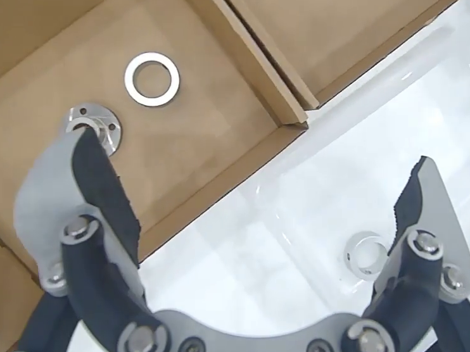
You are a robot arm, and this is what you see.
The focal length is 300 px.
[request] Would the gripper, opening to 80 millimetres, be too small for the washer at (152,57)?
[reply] no
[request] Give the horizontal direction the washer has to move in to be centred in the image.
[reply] right
